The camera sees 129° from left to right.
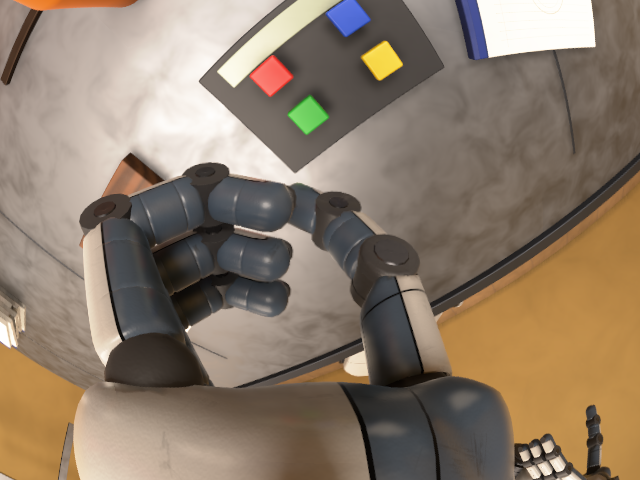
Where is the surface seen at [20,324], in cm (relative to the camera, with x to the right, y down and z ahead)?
(-84.7, 23.9, 45.5)

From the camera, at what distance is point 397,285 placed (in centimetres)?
8.3

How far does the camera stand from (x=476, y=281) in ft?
1.461

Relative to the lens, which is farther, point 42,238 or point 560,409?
point 560,409

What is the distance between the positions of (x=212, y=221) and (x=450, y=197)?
32.2cm

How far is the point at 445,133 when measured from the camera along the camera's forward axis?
0.277m

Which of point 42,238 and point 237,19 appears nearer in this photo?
point 237,19

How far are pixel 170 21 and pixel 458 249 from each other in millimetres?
462

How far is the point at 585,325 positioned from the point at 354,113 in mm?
1983

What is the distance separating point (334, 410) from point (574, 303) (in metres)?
2.118

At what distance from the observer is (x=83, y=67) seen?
18.4 cm

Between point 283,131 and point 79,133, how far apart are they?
24.7 cm

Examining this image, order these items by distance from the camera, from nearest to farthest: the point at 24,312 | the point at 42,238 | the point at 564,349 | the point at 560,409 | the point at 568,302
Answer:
1. the point at 42,238
2. the point at 24,312
3. the point at 560,409
4. the point at 564,349
5. the point at 568,302

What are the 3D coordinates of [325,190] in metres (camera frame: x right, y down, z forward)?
(0.006, -0.056, 0.317)

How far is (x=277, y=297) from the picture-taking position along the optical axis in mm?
110

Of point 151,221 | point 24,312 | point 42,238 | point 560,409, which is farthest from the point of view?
point 560,409

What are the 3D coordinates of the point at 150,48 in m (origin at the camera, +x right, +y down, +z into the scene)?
(-0.160, -0.181, 0.192)

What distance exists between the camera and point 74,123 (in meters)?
0.220

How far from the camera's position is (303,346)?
0.544 metres

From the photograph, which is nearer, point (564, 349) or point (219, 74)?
point (219, 74)

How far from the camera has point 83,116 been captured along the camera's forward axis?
0.219m

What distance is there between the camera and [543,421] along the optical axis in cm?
104.7

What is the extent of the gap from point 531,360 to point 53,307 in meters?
2.212
